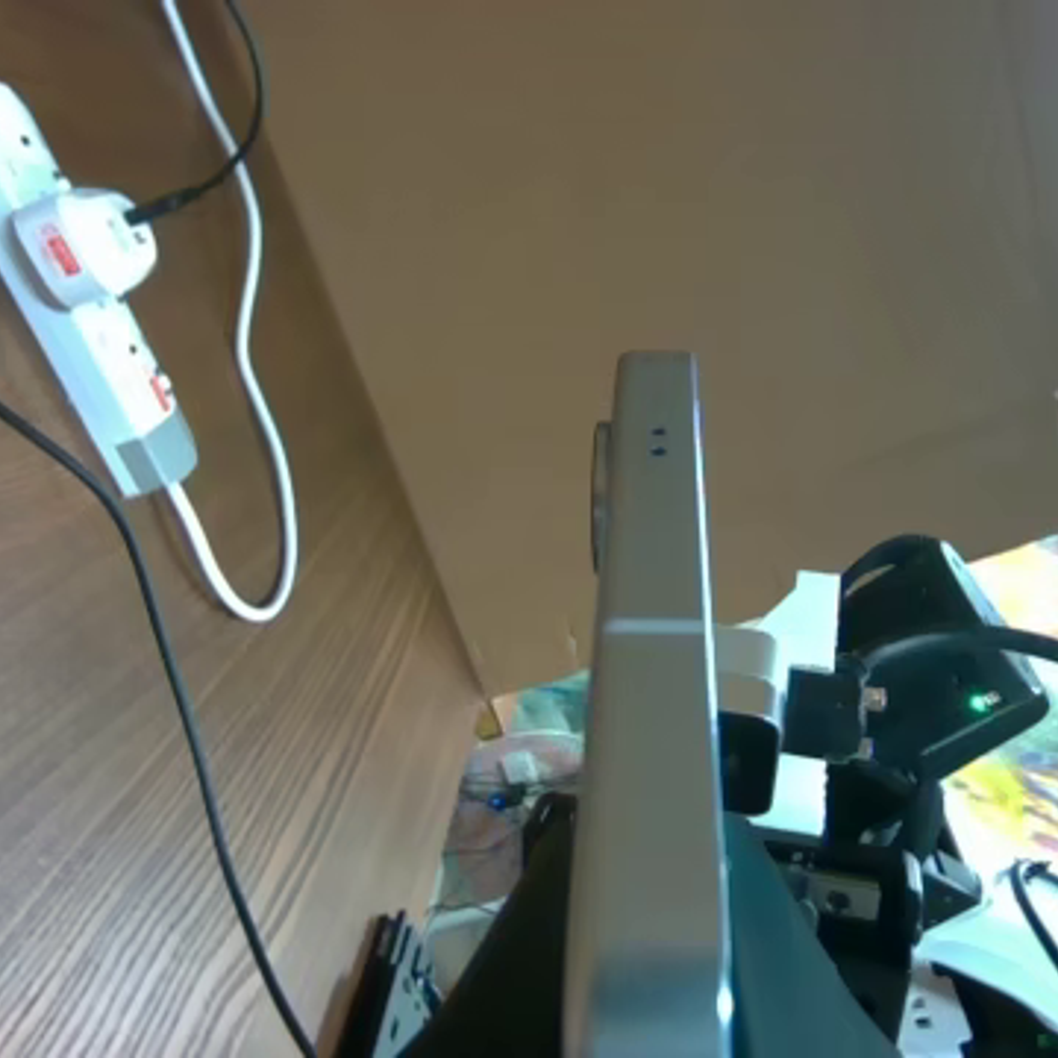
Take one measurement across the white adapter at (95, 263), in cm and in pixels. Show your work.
Actual size: about 6.8 cm
Edge pixels: (18, 307), (146, 235)
Size in pixels = sqrt((146 - 18)^2 + (307 - 235)^2) = 147 px
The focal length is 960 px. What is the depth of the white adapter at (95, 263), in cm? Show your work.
Distance = focal length * actual size / size in pixels = 960 * 6.8 / 147 = 44.4 cm
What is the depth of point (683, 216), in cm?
86.4
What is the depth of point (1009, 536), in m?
0.994
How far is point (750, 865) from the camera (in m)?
0.079
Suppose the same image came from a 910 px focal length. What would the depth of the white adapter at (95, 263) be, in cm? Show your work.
Distance = focal length * actual size / size in pixels = 910 * 6.8 / 147 = 42.1 cm
